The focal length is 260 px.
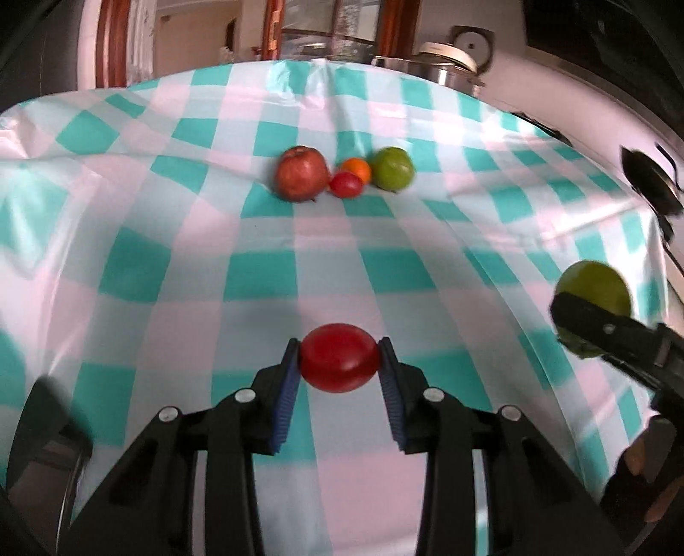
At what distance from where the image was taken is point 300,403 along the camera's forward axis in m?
0.135

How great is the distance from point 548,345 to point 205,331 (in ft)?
0.917

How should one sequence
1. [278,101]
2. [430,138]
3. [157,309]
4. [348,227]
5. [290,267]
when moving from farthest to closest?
[430,138] → [278,101] → [348,227] → [290,267] → [157,309]

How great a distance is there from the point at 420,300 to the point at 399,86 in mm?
345

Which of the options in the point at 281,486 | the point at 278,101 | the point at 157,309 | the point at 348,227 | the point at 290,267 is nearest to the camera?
the point at 281,486

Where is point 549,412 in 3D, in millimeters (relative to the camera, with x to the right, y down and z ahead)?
(157, 98, 133)

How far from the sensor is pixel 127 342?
0.139 metres

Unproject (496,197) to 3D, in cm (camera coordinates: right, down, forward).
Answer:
(23.0, -12.2, 32.5)

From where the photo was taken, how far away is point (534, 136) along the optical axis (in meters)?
0.390

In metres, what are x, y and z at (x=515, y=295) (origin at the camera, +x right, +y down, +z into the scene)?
(0.174, 0.014, 0.220)

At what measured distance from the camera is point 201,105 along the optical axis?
267 millimetres

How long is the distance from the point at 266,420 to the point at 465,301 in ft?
0.624

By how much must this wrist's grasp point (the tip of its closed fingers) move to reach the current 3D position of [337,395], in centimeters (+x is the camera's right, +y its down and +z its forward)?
(-0.1, 3.1, 1.1)

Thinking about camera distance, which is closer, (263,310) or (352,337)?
(352,337)

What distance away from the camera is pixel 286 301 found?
0.613 ft

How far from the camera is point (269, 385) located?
83mm

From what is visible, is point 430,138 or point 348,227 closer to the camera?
point 348,227

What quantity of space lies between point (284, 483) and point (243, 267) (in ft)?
0.531

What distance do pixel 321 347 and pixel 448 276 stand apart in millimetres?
163

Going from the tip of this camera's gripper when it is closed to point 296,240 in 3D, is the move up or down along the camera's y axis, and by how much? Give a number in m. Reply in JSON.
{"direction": "up", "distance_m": 0.072}

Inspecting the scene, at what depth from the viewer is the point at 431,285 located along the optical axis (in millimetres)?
217

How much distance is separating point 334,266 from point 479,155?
36.2cm

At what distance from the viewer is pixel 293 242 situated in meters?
0.236

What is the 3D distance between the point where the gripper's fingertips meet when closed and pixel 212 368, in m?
0.081

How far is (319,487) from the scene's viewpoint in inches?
4.01

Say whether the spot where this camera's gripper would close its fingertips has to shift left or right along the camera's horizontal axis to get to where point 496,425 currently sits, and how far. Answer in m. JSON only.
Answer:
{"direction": "right", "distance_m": 0.048}

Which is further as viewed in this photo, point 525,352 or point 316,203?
point 316,203
